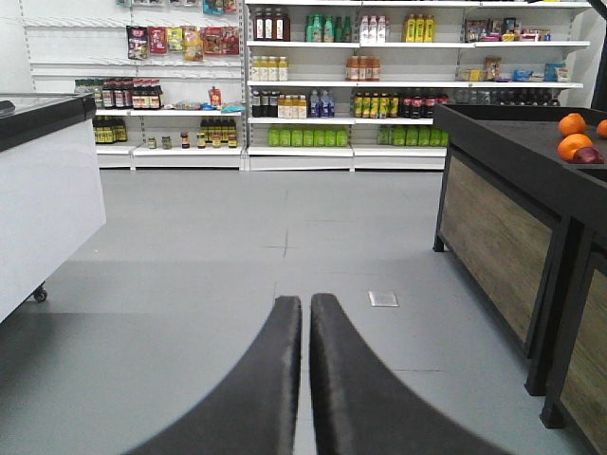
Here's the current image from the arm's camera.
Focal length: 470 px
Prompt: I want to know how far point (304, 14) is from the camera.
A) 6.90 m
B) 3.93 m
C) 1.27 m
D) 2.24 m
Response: B)

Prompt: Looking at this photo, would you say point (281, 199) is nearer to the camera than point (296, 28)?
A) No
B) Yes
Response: B)

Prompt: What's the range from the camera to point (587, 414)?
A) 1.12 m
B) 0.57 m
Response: A)

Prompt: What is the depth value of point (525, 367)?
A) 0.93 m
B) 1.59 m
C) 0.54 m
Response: B)

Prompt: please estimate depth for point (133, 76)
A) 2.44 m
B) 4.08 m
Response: B)

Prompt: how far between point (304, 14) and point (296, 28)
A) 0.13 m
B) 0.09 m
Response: A)

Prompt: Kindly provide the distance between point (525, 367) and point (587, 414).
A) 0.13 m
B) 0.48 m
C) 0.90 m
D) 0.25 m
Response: B)

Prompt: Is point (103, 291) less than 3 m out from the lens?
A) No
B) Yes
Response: B)

